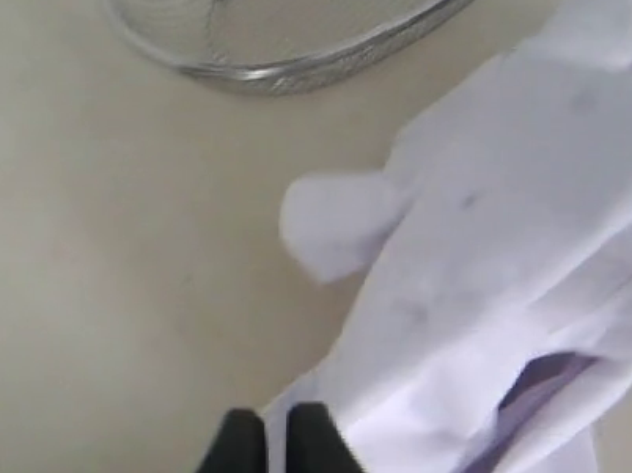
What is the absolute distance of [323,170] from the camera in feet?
1.30

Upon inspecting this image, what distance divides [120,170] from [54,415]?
5.39 inches

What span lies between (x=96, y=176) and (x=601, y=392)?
0.27 meters

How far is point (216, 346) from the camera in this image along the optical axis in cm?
34.8

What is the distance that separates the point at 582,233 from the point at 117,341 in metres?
0.23

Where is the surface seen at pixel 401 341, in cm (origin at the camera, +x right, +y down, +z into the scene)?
(2.5, 3.0, 22.5)

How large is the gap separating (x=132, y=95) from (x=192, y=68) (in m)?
0.08

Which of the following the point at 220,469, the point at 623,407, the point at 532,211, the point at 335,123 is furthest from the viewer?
the point at 335,123

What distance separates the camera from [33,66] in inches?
18.37

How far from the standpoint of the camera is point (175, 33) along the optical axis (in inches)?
17.94

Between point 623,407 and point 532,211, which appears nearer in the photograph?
point 532,211

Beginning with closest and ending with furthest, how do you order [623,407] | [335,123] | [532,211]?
[532,211], [623,407], [335,123]

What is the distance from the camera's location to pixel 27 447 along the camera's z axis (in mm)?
332

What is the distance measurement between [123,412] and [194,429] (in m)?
0.03

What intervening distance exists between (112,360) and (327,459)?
0.27m

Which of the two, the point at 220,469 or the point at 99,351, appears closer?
the point at 220,469

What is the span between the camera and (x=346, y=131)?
411 mm

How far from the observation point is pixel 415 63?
430 millimetres

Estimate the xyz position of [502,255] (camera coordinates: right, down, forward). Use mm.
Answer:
(49, 5, 208)

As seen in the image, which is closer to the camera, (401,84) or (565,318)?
(565,318)

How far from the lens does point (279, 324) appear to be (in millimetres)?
351

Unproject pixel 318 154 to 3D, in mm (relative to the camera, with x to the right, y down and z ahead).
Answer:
(1, -42, 403)

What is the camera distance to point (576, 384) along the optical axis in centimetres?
29.4
